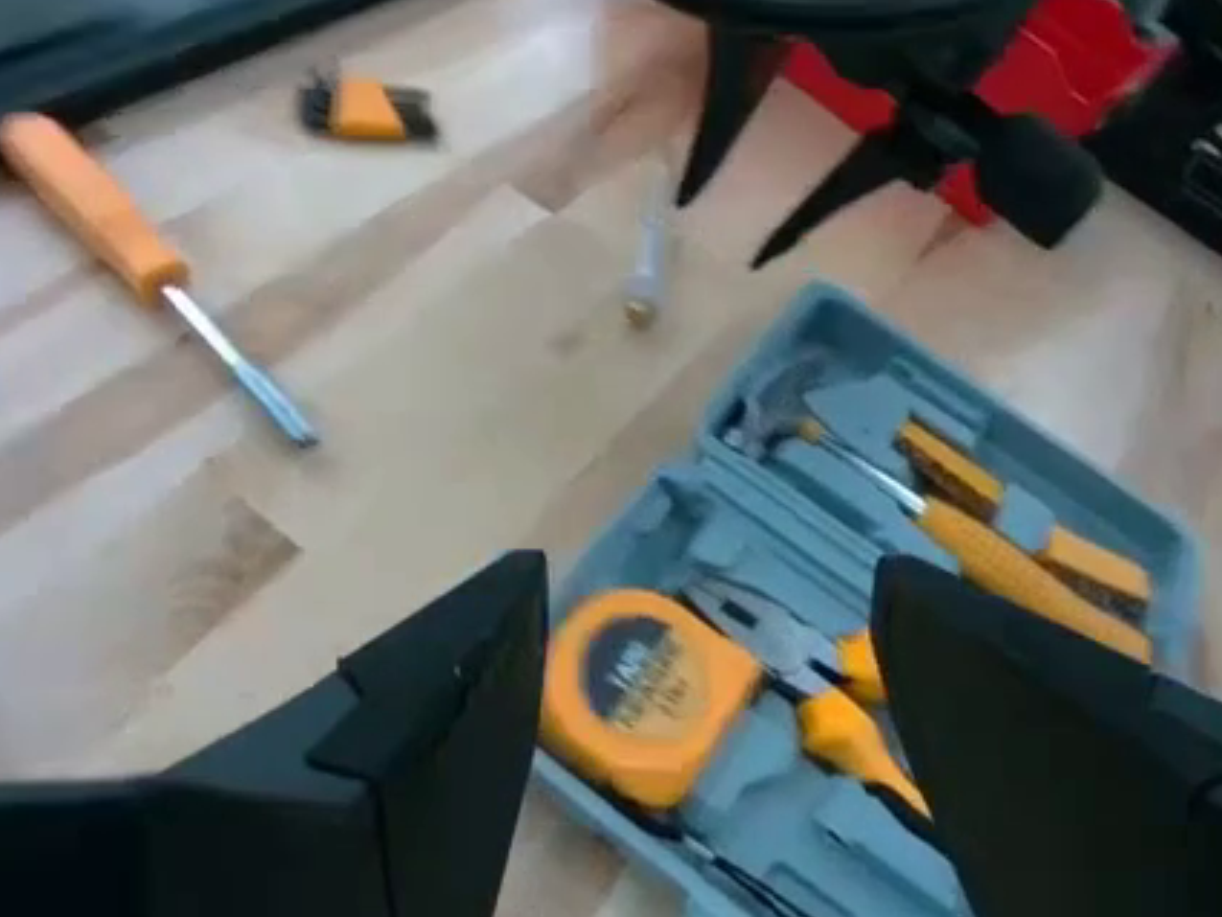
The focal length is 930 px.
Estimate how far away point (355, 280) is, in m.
0.369
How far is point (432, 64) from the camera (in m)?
0.462
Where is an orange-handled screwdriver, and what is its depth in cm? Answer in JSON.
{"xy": [81, 194], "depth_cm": 33.0}
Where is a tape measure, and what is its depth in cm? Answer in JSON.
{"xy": [651, 679], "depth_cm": 28.2}
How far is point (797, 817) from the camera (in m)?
0.288
